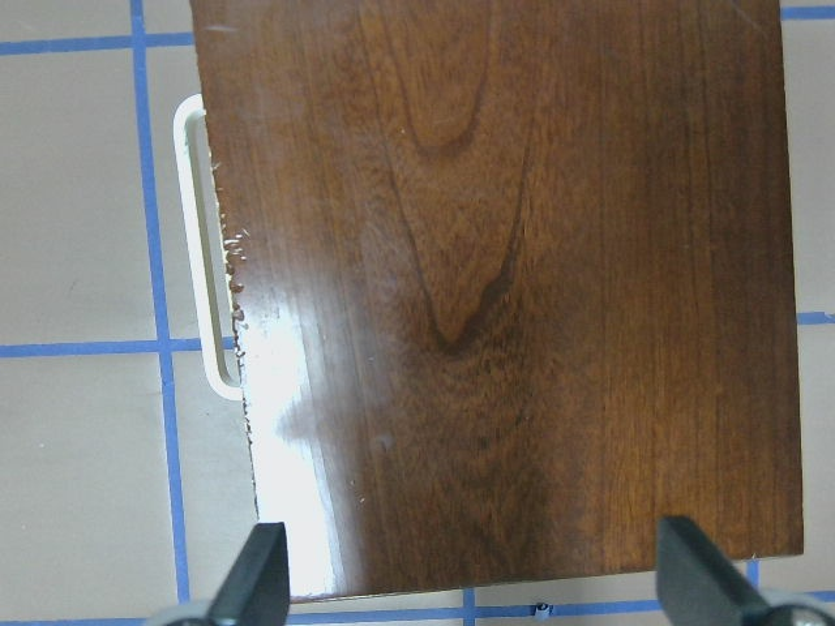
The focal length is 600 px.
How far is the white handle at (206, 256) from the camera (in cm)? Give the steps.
True size ≈ 16.3 cm
Endpoints: (185, 101), (225, 397)
Apparent size = √((225 − 185)² + (397 − 101)²) = 299 px
Depth = focal length × true size / apparent size = 600 × 16.3 / 299 = 32.7 cm
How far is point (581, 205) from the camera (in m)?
0.275
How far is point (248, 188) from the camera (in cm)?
27.5
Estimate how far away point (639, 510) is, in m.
0.289
